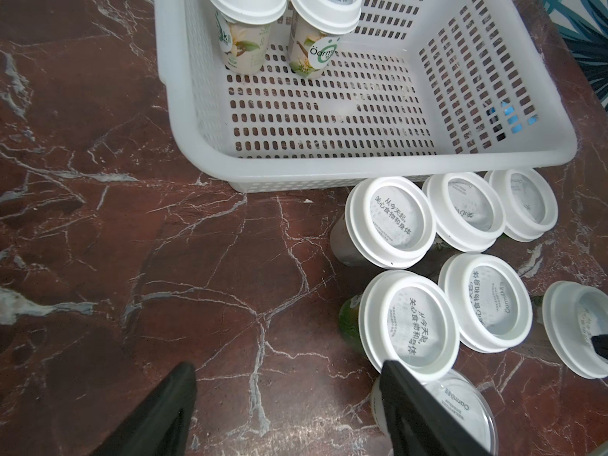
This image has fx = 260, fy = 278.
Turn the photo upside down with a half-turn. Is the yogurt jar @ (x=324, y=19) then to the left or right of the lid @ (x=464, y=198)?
right
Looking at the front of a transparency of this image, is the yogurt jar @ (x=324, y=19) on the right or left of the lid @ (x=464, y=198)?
left
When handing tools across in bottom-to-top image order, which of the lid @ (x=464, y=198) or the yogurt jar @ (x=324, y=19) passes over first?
the lid
